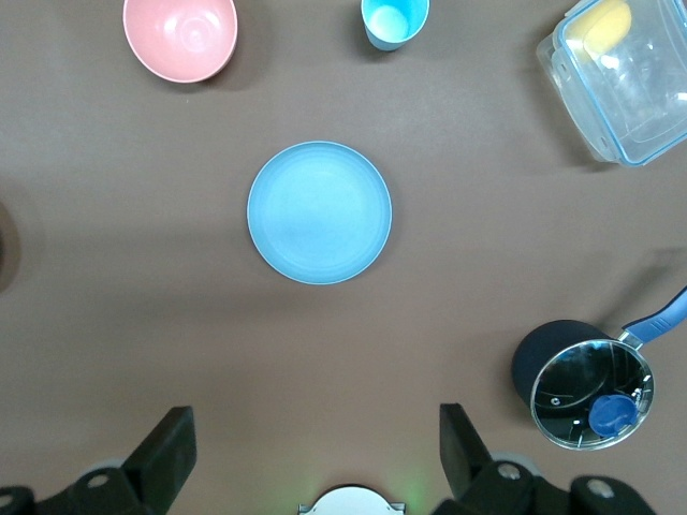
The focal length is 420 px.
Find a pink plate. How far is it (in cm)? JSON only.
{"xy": [183, 40], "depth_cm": 53.7}
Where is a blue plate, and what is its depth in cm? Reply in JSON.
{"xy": [318, 199], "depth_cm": 58.6}
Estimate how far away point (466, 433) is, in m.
0.124
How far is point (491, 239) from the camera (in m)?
0.603
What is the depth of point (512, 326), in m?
0.633
